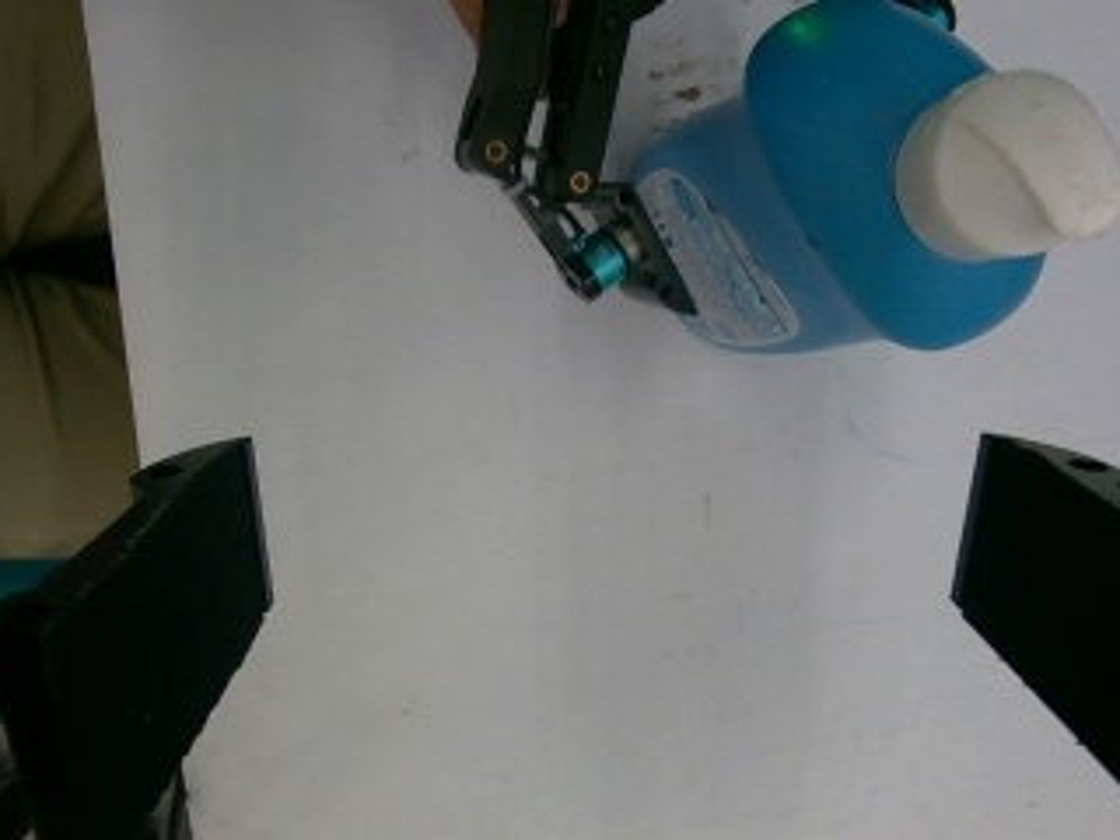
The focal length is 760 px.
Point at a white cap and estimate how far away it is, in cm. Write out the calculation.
Location: (1009, 166)
Edge pixels: (976, 78), (1034, 254)
Span in the image = √((1034 − 976)² + (254 − 78)²) = 185 px
Real span ≈ 3.3 cm
Depth = focal length × real span / span in the image = 760 × 3.3 / 185 = 13.6 cm
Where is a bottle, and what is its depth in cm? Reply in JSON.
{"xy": [820, 194], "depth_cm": 16.2}
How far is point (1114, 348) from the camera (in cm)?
33.8
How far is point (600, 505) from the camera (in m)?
0.330
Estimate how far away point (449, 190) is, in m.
0.313
